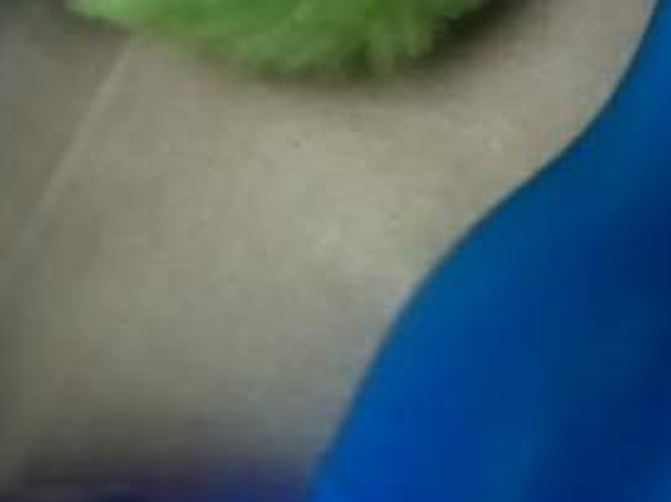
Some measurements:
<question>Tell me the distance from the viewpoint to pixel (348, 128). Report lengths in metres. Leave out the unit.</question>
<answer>0.083</answer>
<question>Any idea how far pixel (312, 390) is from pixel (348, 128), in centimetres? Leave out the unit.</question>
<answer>2.7</answer>
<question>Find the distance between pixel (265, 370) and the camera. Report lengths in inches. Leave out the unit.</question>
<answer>3.2</answer>
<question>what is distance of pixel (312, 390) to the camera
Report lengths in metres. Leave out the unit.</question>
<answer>0.081</answer>
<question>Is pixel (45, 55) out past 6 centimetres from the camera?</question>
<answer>Yep</answer>
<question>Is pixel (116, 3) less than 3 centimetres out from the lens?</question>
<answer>Nope</answer>
